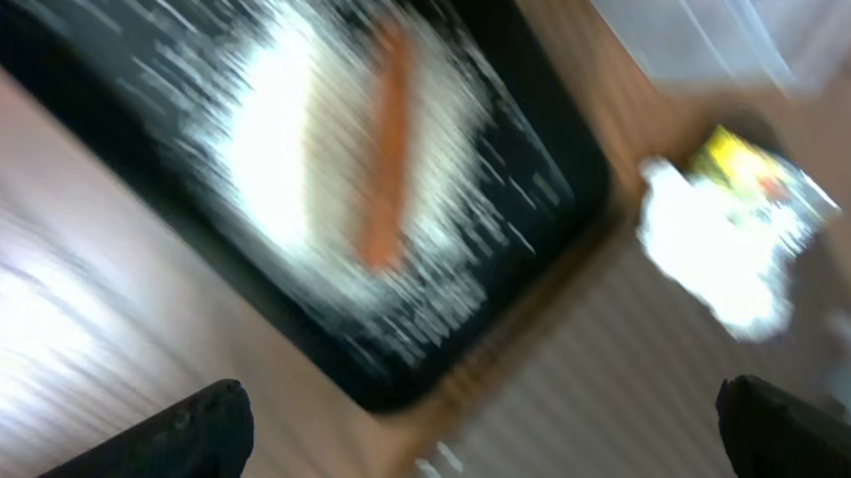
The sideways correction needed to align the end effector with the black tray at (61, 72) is 17.1 centimetres to the left.
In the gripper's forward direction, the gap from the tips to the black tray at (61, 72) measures 13.7 centimetres.
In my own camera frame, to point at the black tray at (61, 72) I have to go up.
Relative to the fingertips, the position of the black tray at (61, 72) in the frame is higher.
